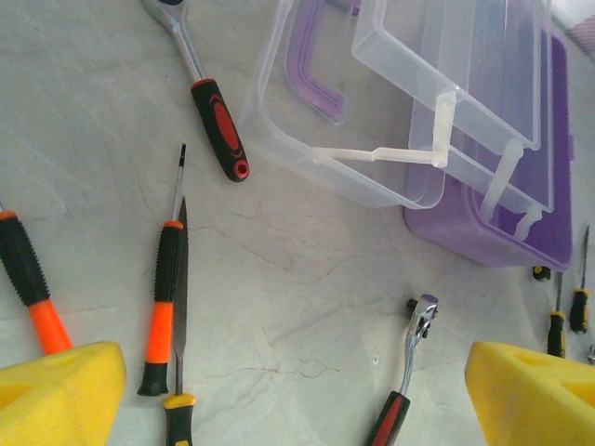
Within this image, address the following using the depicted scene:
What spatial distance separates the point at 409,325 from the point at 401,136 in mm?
172

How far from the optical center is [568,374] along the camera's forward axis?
0.071m

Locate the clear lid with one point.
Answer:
(372, 158)

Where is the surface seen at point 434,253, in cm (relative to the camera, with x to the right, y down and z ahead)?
(13.3, 2.7, 34.0)

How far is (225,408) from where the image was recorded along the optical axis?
21.9cm

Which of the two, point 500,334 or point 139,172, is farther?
point 500,334

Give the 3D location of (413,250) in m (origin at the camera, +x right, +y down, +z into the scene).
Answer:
(0.108, 0.023, 0.326)

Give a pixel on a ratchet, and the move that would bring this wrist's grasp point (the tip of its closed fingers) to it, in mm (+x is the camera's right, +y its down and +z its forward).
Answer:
(218, 130), offset (-46, -93, 134)

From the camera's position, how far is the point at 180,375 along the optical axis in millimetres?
206

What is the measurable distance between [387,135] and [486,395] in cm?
27.8

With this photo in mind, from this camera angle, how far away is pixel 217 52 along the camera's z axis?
25.5 centimetres

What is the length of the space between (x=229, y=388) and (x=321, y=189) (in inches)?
6.09

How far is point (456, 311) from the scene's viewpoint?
0.343 metres

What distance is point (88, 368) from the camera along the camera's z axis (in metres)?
0.078

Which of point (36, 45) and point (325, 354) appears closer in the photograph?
point (36, 45)

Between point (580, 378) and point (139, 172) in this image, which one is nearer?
point (580, 378)

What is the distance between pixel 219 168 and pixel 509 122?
17.9 cm

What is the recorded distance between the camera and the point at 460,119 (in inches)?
7.39

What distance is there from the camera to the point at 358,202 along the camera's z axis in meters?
0.297
